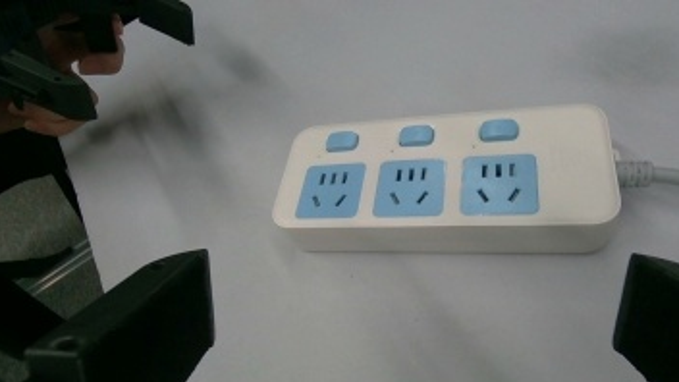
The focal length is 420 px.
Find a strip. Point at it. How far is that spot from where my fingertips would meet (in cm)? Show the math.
Where the fingertips would meet: at (402, 255), depth ~ 11.2 cm
Strip: at (454, 178), depth ~ 20.4 cm
Forward = object depth - fingertip depth = 20.4 - 11.2 = 9.2 cm
Right of the fingertips ~ 3.2 cm
Down from the fingertips ~ -3.2 cm
Straight-line distance = sqrt(forward**2 + right**2 + down**2) = sqrt(9.2**2 + 3.2**2 + (-3.2)**2) = 10.3 cm
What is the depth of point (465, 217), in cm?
19.2
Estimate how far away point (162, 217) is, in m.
0.289
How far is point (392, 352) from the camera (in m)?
0.200
